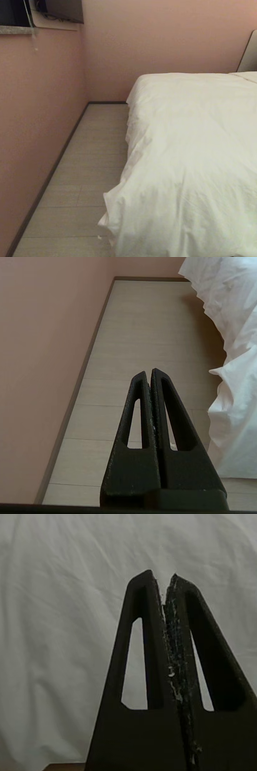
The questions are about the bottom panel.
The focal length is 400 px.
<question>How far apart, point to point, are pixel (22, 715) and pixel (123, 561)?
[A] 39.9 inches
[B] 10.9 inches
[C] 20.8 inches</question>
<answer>[B] 10.9 inches</answer>
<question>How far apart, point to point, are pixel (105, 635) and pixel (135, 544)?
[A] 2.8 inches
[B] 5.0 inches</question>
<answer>[B] 5.0 inches</answer>
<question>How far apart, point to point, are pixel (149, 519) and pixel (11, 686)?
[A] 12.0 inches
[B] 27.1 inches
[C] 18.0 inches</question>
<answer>[A] 12.0 inches</answer>
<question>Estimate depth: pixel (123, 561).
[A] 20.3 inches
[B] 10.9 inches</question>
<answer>[A] 20.3 inches</answer>
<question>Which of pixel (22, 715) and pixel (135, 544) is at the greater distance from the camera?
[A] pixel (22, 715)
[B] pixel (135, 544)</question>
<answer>[A] pixel (22, 715)</answer>
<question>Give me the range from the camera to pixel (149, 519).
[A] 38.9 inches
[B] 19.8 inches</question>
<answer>[B] 19.8 inches</answer>
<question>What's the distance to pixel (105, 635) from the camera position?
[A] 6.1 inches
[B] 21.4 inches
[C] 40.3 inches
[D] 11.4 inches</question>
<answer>[B] 21.4 inches</answer>
